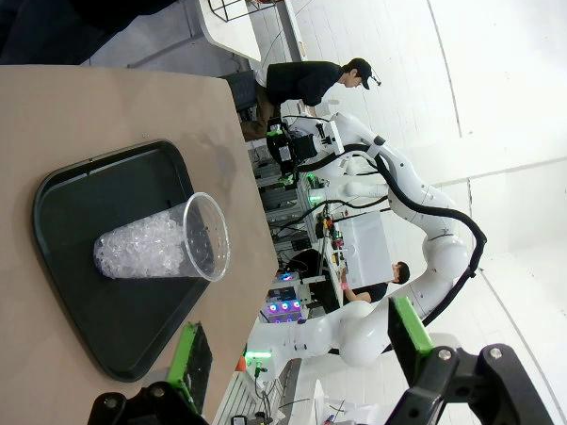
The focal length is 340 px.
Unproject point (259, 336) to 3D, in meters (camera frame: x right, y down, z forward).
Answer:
(-0.072, 0.363, 0.947)

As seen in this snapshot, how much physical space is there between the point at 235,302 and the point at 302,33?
3.780 m

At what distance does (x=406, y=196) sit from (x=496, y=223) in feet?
13.879

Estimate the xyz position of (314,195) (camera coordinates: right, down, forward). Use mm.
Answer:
(251, -140, 2773)

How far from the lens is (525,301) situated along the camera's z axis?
3.274 m

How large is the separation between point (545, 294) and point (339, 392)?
9.109ft

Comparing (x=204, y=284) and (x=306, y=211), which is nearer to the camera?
(x=204, y=284)

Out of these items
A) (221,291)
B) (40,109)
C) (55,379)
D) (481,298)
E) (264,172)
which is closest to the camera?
(55,379)

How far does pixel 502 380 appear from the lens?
0.077m

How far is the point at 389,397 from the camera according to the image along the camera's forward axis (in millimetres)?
2839

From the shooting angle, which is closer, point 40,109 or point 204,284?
point 40,109

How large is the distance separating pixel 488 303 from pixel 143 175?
422.0cm

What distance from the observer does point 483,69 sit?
336.7 cm

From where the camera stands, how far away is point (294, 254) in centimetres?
315.1

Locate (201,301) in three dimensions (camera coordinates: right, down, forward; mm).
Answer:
(-149, 158, 584)

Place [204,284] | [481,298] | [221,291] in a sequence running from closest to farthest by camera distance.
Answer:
1. [204,284]
2. [221,291]
3. [481,298]

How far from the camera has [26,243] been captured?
0.888 ft

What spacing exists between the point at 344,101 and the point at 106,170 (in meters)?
3.835

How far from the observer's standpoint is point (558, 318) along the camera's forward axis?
9.133 feet

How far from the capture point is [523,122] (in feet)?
11.417

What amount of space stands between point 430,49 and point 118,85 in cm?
396.8

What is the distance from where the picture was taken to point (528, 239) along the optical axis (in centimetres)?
406.2
